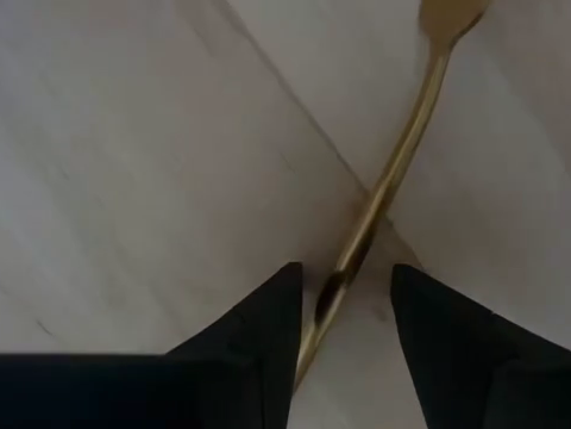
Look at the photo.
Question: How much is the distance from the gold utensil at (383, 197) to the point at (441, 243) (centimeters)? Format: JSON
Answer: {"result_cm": 2.1}

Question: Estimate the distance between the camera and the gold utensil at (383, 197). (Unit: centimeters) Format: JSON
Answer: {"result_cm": 10.6}

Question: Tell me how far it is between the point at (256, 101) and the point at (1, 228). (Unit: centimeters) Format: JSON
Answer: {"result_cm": 8.7}

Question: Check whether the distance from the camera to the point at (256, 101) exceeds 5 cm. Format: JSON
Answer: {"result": true}

